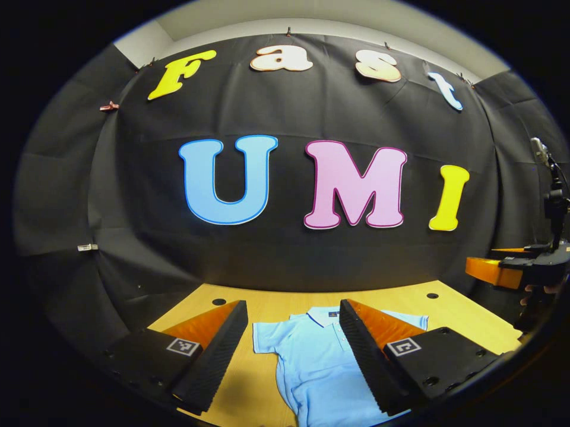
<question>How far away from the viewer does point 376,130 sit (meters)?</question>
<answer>0.53 meters or so.</answer>
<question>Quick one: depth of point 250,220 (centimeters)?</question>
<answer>Looks like 58 centimeters.</answer>
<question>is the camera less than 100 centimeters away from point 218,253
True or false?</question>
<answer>true</answer>
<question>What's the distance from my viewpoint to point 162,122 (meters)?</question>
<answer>Maybe 0.53 meters.</answer>
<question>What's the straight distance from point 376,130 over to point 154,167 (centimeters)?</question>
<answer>Close to 79 centimeters.</answer>
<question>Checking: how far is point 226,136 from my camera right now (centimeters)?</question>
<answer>About 54 centimeters from the camera.</answer>
